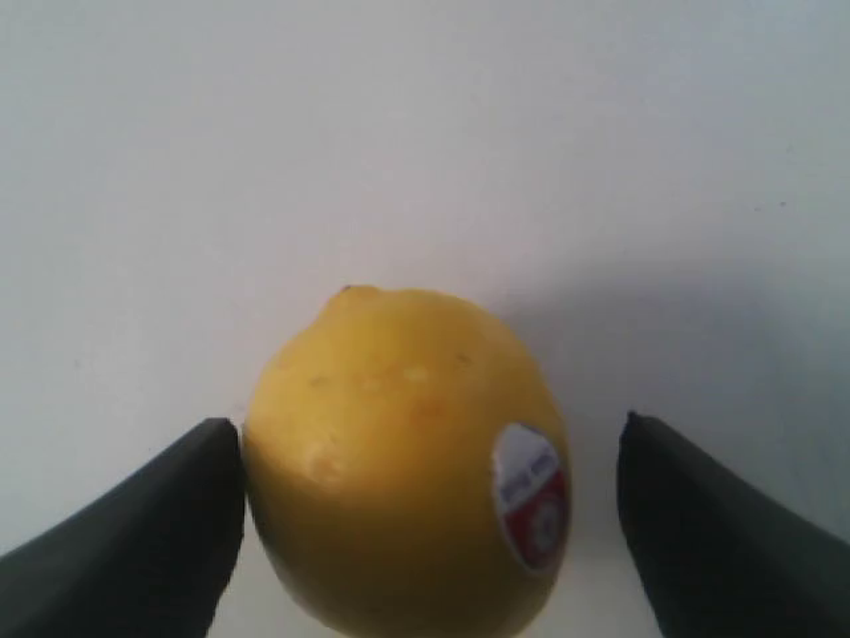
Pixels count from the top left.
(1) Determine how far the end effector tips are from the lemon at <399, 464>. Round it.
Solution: 3cm
